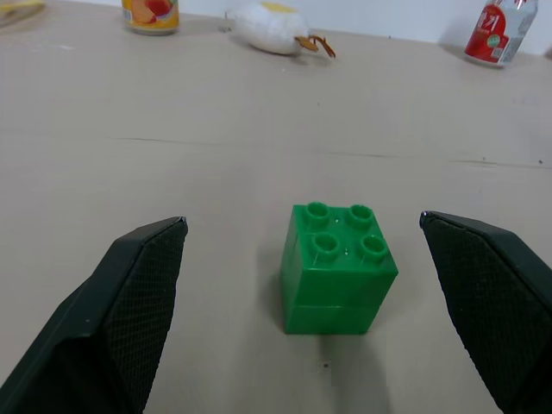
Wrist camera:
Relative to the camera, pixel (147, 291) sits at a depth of 7.1 cm.
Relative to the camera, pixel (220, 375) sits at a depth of 10.8 cm.
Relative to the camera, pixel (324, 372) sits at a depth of 11.7 cm.
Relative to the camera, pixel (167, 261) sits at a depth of 8.5 cm.
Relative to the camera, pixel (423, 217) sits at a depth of 10.4 cm.
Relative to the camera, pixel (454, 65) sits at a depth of 50.5 cm.
